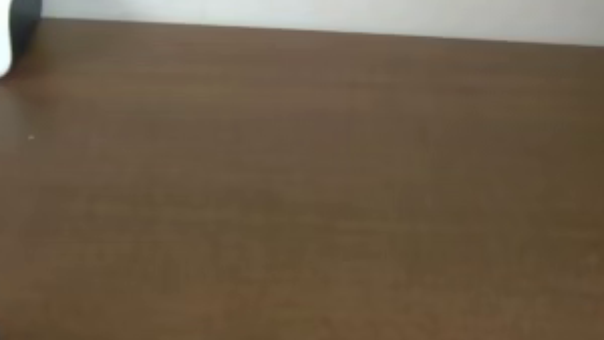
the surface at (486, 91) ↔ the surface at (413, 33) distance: 12 centimeters
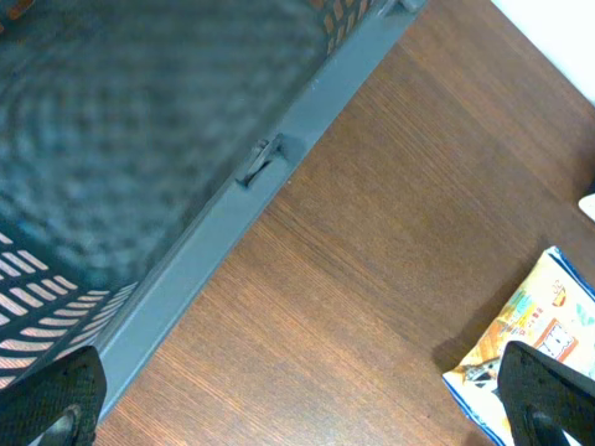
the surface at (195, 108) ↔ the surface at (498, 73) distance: 39 centimeters
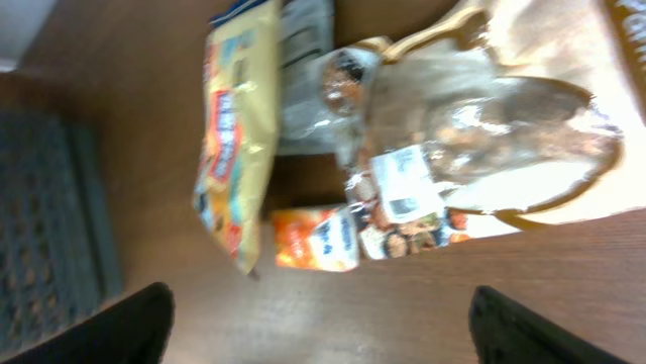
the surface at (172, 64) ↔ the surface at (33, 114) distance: 28 centimeters
